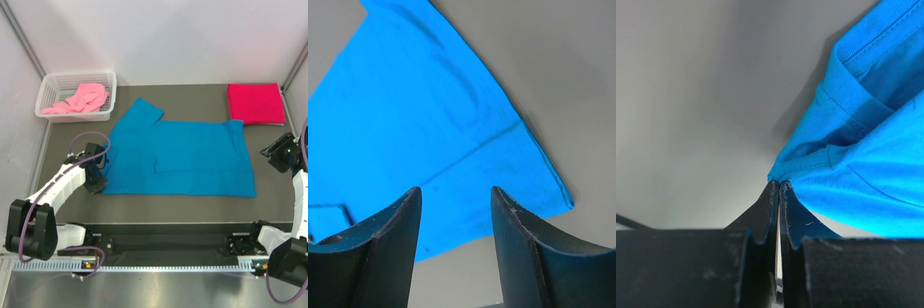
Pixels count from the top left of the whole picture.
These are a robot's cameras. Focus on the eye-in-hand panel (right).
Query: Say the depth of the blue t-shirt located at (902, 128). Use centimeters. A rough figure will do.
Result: It's roughly 15 centimeters from the lens.
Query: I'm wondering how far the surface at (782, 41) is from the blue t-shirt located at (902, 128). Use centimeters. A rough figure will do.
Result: Approximately 9 centimeters.
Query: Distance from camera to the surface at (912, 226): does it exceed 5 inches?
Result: Yes.
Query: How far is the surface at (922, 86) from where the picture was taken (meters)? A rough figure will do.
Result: The depth is 0.14 meters.
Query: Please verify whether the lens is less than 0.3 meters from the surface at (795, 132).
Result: Yes.
